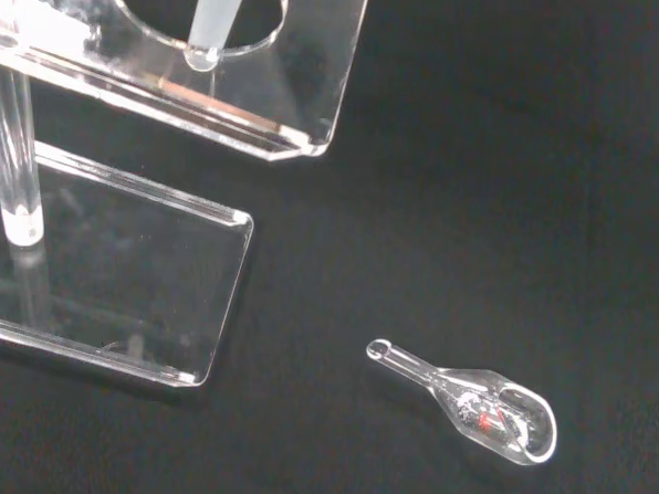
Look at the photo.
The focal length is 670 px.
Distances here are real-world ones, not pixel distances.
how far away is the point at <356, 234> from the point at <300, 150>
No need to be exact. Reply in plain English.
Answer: ~22 cm
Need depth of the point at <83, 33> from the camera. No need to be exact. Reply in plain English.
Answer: Its depth is about 16 cm.
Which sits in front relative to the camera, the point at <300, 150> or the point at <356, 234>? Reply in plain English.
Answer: It's the point at <300, 150>.
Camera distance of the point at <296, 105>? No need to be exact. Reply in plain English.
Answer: Looks like 17 cm.
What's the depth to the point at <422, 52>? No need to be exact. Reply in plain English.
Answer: Around 46 cm.
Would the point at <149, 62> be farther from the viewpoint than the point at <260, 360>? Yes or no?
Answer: no
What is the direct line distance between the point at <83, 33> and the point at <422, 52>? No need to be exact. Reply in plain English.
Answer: roughly 34 cm
